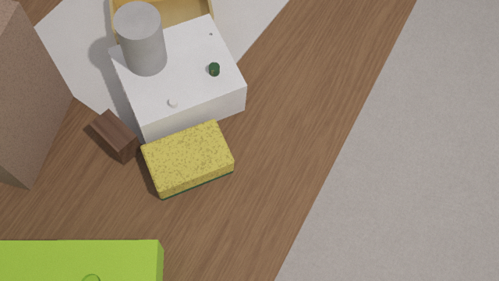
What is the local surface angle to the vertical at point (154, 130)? Approx. 0 degrees
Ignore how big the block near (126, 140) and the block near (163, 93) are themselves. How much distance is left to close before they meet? Approx. 0.006 m
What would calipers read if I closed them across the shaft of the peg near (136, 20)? Approx. 0.044 m
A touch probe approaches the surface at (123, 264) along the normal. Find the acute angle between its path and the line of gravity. Approx. 0 degrees
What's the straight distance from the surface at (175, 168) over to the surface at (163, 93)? Approx. 0.078 m
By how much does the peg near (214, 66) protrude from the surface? Approx. 0.011 m
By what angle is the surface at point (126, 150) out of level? Approx. 89 degrees
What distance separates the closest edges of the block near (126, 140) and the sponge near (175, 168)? Approx. 0.008 m
